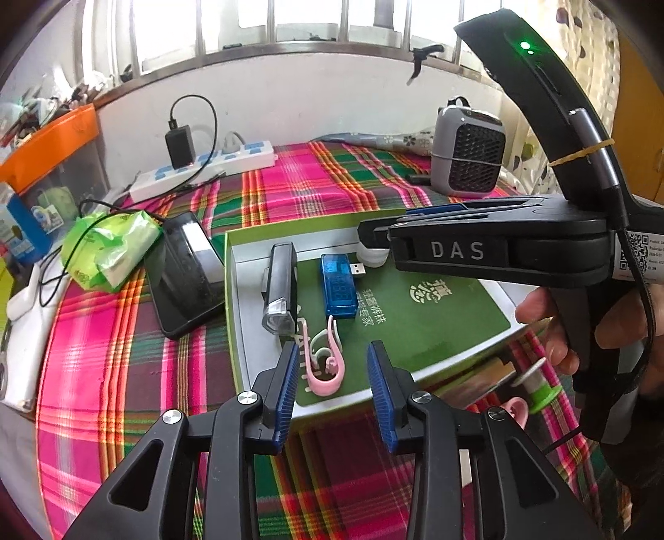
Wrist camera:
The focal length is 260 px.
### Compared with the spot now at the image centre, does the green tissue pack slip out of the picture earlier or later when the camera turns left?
later

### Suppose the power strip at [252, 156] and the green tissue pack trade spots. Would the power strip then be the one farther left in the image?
yes

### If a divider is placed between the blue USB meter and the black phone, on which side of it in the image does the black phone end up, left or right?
left

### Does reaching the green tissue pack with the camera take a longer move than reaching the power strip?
no

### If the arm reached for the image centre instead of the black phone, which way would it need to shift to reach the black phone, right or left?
left

